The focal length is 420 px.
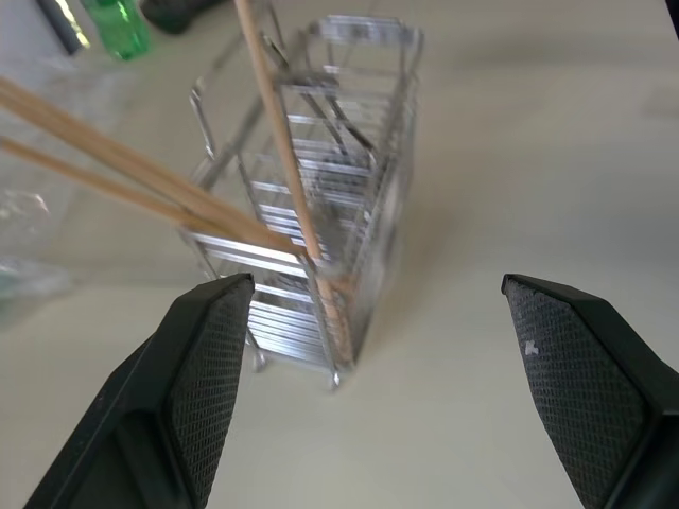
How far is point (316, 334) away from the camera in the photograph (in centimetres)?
24.5

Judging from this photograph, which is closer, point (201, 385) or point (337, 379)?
point (201, 385)

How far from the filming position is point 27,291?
33.5cm

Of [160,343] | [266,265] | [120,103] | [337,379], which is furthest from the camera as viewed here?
[120,103]

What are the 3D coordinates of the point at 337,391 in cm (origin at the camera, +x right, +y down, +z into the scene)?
(-0.2, 9.0, 27.3)

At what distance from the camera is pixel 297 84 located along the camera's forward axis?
248 millimetres

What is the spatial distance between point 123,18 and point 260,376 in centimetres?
50.6

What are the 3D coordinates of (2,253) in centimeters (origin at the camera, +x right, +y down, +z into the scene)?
(-28.6, 0.0, 35.0)

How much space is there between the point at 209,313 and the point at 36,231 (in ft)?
1.26

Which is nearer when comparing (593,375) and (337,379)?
(593,375)

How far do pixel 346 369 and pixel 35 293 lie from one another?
26.4cm

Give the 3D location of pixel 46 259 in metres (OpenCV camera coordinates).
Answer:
(-0.250, 0.005, 0.351)

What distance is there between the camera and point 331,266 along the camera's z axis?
0.20 m

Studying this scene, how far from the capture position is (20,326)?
33.0cm

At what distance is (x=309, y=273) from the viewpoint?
18.8 centimetres

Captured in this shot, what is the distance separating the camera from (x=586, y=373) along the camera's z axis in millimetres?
71

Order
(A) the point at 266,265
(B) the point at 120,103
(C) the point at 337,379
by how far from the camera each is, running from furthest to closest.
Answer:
(B) the point at 120,103 > (C) the point at 337,379 > (A) the point at 266,265

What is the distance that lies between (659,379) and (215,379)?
0.07 metres

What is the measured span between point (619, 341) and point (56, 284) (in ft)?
1.30

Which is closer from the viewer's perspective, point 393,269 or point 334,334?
point 334,334

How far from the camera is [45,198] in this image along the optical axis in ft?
1.28

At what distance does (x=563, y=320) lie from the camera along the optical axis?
7.8 cm

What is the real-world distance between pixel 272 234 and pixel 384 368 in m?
0.13
